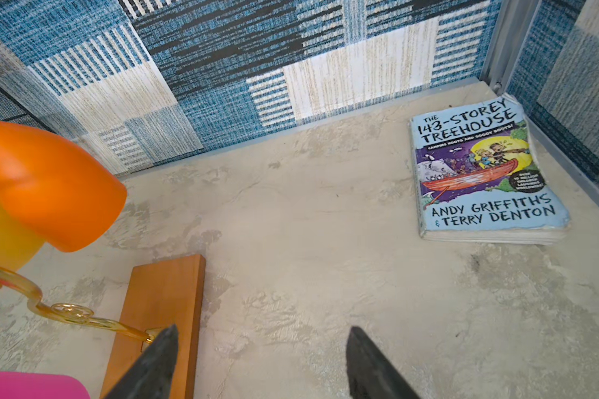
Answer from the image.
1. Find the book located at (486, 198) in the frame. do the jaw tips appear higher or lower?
lower
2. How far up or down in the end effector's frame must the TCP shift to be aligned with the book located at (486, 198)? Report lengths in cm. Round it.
down by 6 cm
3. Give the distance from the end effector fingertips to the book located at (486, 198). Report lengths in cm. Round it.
35 cm
